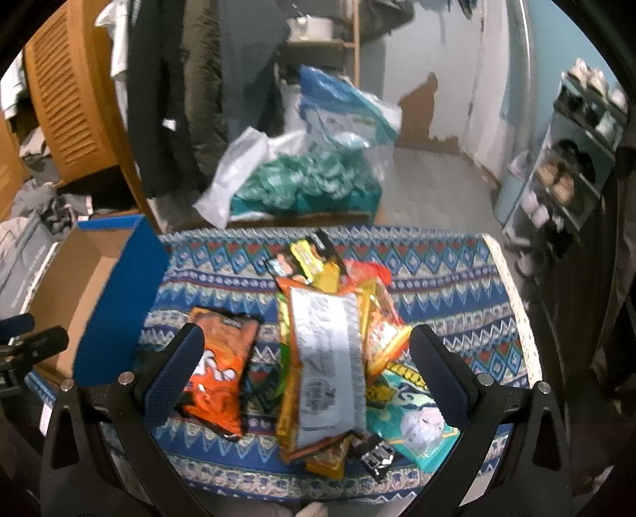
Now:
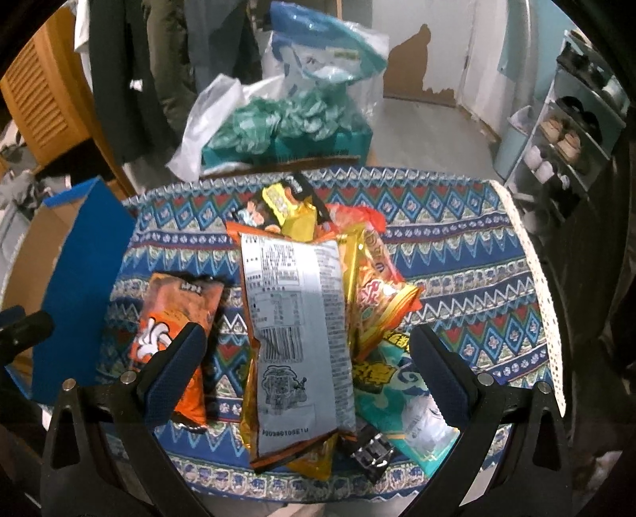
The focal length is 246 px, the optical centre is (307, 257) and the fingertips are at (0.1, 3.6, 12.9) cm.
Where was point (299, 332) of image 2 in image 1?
[332, 357]
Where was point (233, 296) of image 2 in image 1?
[263, 332]
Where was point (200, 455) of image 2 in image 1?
[229, 462]
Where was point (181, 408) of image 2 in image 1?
[219, 419]
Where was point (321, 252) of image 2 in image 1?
[346, 302]
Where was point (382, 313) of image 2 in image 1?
[386, 348]
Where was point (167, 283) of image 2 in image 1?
[208, 317]
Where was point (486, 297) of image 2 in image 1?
[473, 336]
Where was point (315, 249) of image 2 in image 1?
[342, 300]
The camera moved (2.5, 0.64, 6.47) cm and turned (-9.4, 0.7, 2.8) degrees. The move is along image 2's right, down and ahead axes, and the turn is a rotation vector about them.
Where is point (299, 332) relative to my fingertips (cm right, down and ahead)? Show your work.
In image 1: (332, 357)
Lens distortion: too large to triangulate
Depth ≈ 13.2 cm
Right of the camera ≈ -0.5 cm
Down from the camera ≈ 4.2 cm
Offset = (right, down, depth) - fingertips = (-0.5, 4.2, 13.2) - (0.1, 3.6, 12.9) = (-0.6, 0.6, 0.3) cm
Would the fingertips close on that exact spot? yes
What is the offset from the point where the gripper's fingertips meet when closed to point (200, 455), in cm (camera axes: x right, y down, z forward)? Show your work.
In image 1: (229, 462)
Lens distortion: significant, but it mostly cancels in the depth
With the camera's turn undone = (229, 462) rotated by (9.4, -0.7, -2.8) degrees = (243, 405)
Shift in y = 405 - 455 = -50 px
Pixels from centre = 405 - 257 = 148 px
Depth = (focal length * move down - pixels from centre * move ahead) / shift = (246 * 0.64 - 148 * 6.47) / (-50) = (157.44 - 957.56) / (-50) = -800.12 / (-50) = 16.0 cm
Right of the camera ≈ -10.2 cm
Down from the camera ≈ 19.0 cm
Offset = (right, down, depth) - fingertips = (-10.2, 19.0, 16.0) - (0.1, 3.6, 12.9) = (-10.3, 15.4, 3.1) cm
Would the fingertips close on that exact spot? no
